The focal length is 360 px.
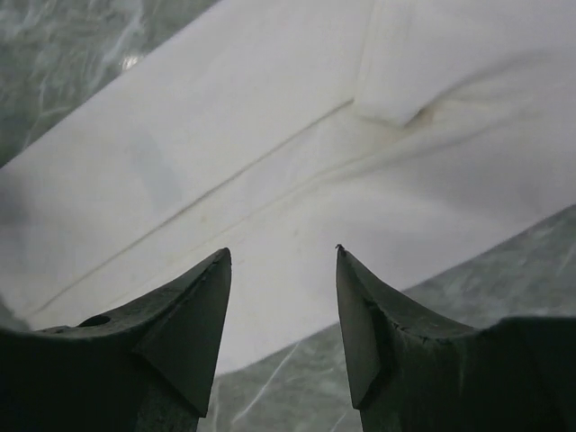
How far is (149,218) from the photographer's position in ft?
0.940

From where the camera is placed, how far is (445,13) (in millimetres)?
233

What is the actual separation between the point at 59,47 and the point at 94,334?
0.287 m

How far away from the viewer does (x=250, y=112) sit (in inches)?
10.26

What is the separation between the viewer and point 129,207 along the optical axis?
0.939 ft

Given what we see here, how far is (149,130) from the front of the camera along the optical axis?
27.0 cm

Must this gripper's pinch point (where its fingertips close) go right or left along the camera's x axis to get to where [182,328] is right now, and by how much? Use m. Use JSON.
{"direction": "left", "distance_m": 0.023}

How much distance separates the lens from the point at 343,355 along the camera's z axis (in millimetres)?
306

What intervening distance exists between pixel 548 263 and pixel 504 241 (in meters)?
0.039

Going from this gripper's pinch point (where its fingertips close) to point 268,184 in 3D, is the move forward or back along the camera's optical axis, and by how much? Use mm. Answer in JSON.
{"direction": "forward", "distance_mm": 123}

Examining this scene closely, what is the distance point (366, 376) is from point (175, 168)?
0.232 meters

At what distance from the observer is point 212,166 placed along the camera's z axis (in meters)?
0.272

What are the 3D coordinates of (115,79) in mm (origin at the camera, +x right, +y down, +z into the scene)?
(-135, -102, 264)

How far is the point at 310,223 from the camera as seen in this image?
0.276m

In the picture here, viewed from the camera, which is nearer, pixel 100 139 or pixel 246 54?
pixel 246 54

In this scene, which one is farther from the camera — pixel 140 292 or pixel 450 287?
pixel 140 292

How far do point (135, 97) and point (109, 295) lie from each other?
17.3 centimetres

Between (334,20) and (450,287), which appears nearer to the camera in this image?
(334,20)

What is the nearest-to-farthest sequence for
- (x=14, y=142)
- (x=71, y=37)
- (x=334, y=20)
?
(x=334, y=20) < (x=71, y=37) < (x=14, y=142)

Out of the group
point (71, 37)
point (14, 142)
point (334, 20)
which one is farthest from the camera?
point (14, 142)

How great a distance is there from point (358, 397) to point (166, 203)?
22.8 centimetres

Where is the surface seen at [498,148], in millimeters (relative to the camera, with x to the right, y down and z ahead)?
(145, -47, 251)

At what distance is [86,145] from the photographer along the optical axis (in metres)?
0.279

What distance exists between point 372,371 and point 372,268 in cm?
21.0

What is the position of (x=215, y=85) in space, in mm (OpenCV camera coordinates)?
(-58, -94, 258)

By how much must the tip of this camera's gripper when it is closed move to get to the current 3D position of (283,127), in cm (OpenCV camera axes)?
(-0.4, -8.3, 11.2)

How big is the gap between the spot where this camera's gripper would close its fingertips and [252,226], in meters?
0.135
